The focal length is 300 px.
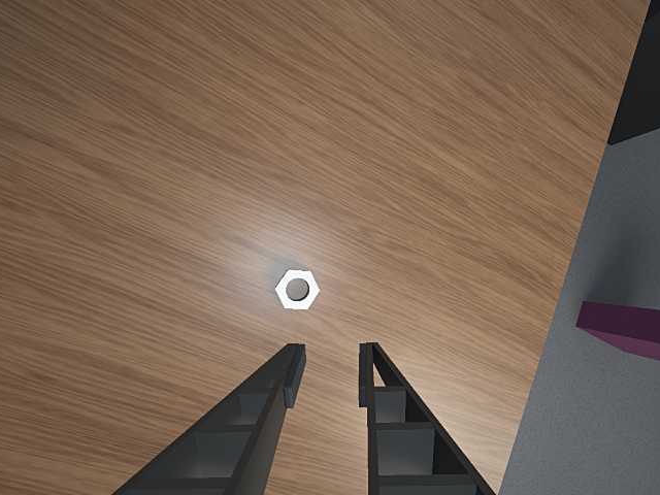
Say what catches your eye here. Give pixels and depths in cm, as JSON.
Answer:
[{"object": "nut", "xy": [306, 298], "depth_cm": 26.3}]

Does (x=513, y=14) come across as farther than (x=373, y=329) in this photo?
Yes

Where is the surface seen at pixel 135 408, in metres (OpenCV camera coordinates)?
(-0.147, 0.125, 0.254)

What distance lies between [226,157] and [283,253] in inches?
3.78

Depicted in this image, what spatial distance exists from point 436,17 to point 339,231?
0.264 m

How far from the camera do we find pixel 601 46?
1.196 feet

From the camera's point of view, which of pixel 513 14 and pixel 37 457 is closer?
pixel 37 457

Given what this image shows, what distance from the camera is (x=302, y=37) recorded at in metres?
0.294

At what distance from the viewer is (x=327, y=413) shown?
278mm

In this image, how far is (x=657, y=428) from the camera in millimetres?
1422

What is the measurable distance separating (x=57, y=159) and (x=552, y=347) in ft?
5.765

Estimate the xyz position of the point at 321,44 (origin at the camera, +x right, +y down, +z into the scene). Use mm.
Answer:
(-5, -196, 296)

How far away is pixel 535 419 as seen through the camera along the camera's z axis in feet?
4.246

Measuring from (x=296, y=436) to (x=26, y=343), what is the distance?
8.38 inches

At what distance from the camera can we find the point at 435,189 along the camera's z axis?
1.015 ft

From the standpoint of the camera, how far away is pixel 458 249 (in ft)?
1.017

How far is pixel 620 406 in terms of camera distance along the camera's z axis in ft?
4.545
